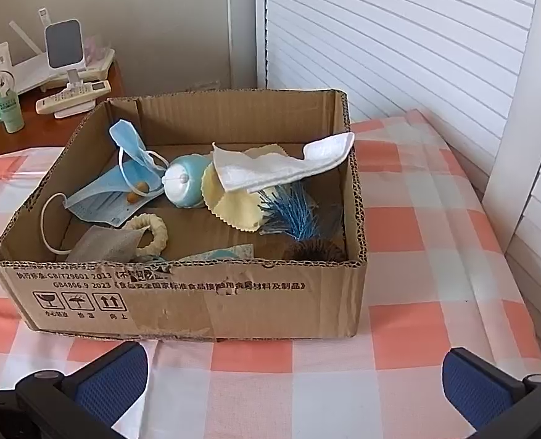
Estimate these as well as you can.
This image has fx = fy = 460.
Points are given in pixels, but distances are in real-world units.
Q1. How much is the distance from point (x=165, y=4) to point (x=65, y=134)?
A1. ~0.428 metres

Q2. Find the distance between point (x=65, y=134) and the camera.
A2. ~0.659 metres

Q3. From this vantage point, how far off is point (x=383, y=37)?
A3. ~0.576 metres

